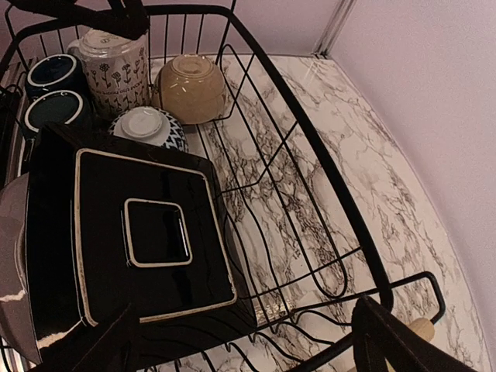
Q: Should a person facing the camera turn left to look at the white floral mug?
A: no
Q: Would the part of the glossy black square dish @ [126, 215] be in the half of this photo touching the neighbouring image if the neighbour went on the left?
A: yes
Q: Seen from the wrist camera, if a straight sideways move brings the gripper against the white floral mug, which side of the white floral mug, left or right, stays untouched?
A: left
